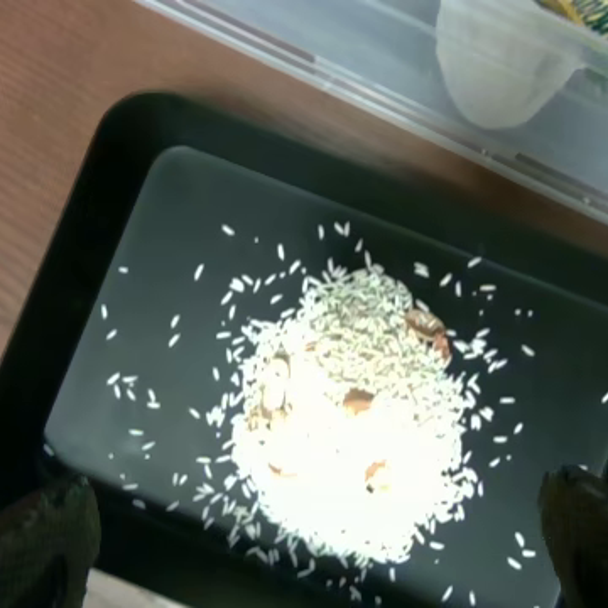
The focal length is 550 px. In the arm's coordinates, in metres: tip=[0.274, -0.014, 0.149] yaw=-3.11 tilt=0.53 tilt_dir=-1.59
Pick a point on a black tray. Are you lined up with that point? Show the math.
Black tray: at (24, 365)
Going straight down, the gripper lands at: (302, 405)
Offset right in the image: about -0.115 m
Offset up in the image: about 0.018 m
Image right, in the arm's axes = (cos(yaw), sin(yaw)) = (cos(-3.11), sin(-3.11)) = (-1.000, -0.032)
Image up, in the arm's axes = (-sin(yaw), cos(yaw)) = (0.032, -1.000)
Move = offset right * image right + offset up * image up = -0.115 * (-1.000, -0.032) + 0.018 * (0.032, -1.000) = (0.116, -0.014) m
Goal = tip + move = (0.274, -0.014) + (0.116, -0.014) = (0.390, -0.028) m
Length of the move = sqrt(0.116^2 + (-0.014)^2) = 0.117 m
Lined up (within 0.02 m)? 0.117 >= 0.02, so no
